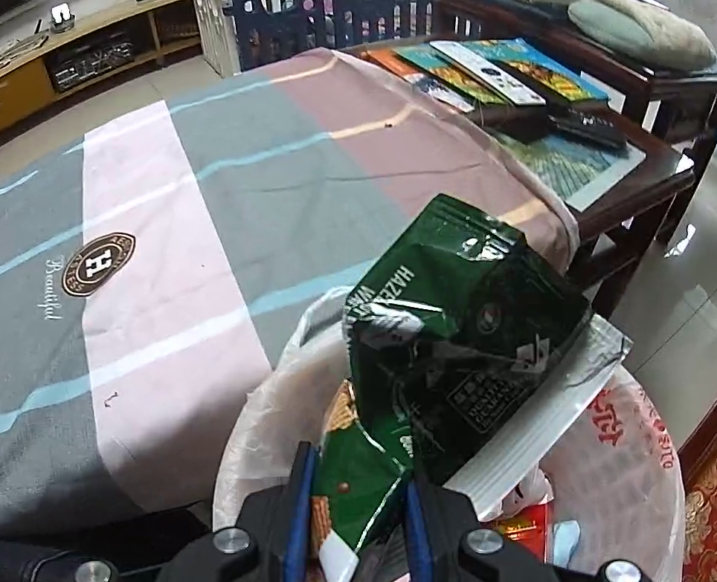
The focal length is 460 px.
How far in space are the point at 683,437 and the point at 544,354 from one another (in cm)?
85.1

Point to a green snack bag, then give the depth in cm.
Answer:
(448, 340), 10.6 cm

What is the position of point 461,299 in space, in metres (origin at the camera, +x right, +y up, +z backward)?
(0.024, -0.002, -0.106)

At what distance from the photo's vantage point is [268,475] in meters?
0.253

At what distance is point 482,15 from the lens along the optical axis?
728mm

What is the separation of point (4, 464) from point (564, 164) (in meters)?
0.591

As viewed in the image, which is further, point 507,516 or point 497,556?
point 507,516

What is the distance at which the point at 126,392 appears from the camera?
27.8cm

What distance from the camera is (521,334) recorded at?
0.366 ft

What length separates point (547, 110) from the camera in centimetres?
48.8

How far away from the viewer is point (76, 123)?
1.744 m

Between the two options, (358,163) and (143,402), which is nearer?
(143,402)

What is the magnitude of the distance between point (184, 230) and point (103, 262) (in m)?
0.082

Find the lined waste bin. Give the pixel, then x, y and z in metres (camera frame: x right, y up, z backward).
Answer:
[619,474], at (0.181, -0.121, -0.258)

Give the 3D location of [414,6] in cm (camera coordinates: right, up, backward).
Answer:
(23.0, 119.0, -162.3)

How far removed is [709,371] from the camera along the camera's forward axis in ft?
2.565

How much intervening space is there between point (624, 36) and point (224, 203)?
0.584 meters

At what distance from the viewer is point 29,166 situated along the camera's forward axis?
0.520 meters

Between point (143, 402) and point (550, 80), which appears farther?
point (550, 80)
